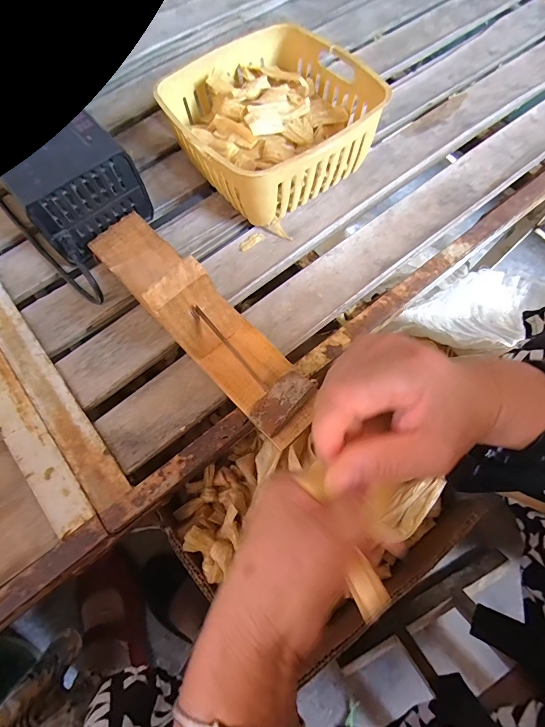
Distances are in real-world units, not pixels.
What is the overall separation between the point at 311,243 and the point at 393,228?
90mm

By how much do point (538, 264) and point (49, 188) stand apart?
3.217ft

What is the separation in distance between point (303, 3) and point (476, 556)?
90.2cm

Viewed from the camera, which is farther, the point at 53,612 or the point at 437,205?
the point at 53,612

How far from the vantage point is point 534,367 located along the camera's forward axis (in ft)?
0.749

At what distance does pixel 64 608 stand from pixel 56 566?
0.359 metres

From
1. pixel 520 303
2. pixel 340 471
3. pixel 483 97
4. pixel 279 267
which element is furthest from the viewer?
pixel 520 303

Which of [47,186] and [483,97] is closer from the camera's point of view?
[47,186]

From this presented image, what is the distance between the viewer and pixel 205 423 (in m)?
0.458

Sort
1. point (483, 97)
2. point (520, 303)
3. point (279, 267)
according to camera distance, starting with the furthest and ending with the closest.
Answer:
point (520, 303), point (483, 97), point (279, 267)

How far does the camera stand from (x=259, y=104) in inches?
14.79

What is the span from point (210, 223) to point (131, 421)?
223 millimetres

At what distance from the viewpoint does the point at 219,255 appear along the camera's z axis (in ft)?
1.257

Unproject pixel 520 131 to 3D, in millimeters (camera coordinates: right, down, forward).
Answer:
(292, -272, 434)

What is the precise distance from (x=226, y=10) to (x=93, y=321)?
489mm

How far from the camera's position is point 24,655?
1.688ft

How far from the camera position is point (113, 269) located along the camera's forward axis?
358 millimetres

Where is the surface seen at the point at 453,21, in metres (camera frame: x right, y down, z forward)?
(0.248, -0.468, 0.504)

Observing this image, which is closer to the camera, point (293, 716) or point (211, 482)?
point (293, 716)

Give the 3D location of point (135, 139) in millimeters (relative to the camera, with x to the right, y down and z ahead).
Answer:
(-168, -273, 449)

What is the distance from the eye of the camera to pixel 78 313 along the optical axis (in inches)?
14.59

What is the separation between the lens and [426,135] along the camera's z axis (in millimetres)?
428

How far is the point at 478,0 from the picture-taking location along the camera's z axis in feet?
1.688
